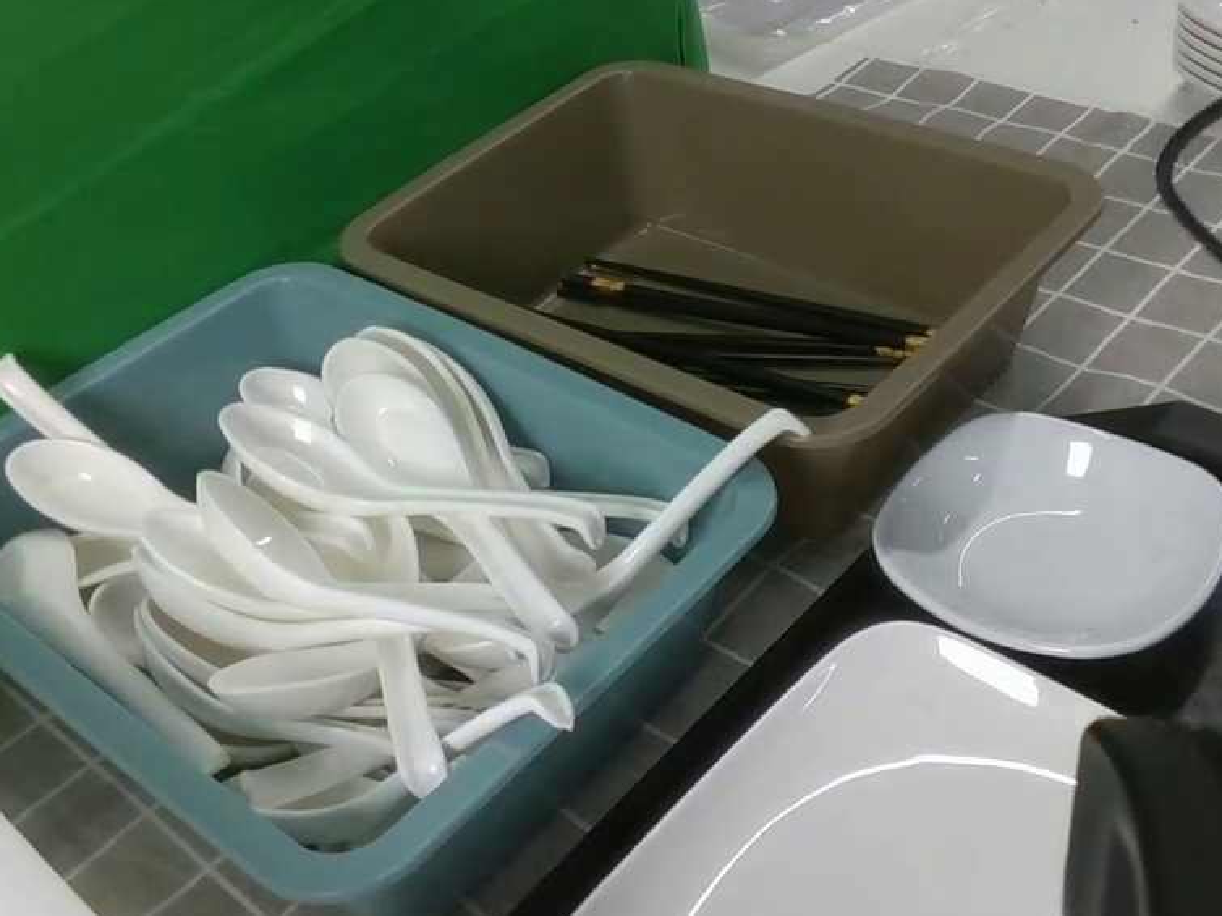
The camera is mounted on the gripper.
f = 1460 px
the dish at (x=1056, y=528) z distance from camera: 61 centimeters
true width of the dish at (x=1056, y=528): 13 centimeters
